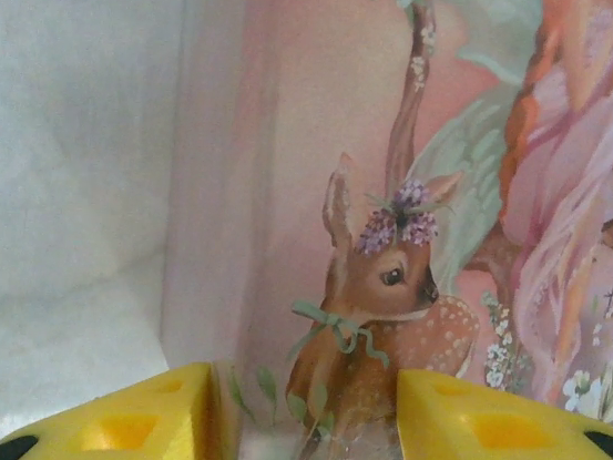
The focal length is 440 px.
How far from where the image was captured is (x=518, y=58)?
0.302 ft

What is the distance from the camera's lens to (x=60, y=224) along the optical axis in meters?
0.131

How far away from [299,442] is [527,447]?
4.2cm

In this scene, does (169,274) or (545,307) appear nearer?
(545,307)

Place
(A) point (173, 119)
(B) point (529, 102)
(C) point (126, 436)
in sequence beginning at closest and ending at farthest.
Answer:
(C) point (126, 436) < (B) point (529, 102) < (A) point (173, 119)

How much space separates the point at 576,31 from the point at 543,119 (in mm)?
21

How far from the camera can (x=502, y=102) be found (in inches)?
3.64

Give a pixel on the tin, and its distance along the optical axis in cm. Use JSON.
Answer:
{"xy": [424, 156], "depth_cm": 8.8}

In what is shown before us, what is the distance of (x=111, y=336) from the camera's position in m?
0.146

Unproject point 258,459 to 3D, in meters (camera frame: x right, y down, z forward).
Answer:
(-0.009, 0.045, 0.085)

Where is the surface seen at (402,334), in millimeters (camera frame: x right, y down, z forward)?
(21, 22, 93)

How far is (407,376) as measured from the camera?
0.278 ft

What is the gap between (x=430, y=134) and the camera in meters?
0.088

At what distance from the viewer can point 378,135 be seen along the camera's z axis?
8.4 cm

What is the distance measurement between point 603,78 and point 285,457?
0.364 ft

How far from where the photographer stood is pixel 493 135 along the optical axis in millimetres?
93

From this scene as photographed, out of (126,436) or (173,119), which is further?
(173,119)

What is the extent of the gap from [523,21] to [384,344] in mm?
75
